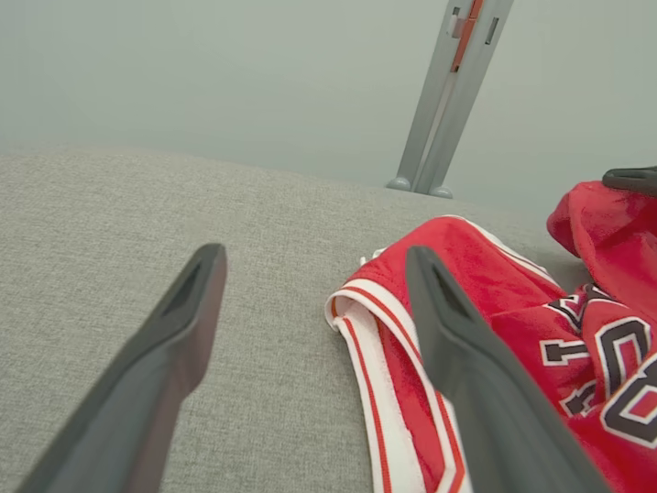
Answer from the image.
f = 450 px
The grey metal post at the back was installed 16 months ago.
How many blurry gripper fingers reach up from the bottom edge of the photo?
Two gripper fingers reach up from the bottom edge.

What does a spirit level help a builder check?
A spirit level helps a builder check whether a surface is perfectly horizontal or vertical.

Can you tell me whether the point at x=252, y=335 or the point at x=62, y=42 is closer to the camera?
the point at x=252, y=335

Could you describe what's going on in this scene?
A crumpled piece of red fabric with white trim and black-and-white lettering lies on a grey textured surface. Two dark gripper fingers reach in from the bottom, and another dark tip is at the right edge near a raised part of the cloth. Behind it all are a plain pale wall and a grey metal post with an orange strip.

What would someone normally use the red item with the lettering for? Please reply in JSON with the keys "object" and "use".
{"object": "red jersey-style garment", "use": "wearing as clothing, often for sports or to support a team"}

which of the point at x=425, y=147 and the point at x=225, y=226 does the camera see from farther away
the point at x=425, y=147

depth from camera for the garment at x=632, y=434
~19.0 cm

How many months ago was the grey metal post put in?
The grey metal post was put in 16 months ago.

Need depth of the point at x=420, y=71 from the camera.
~65.5 cm

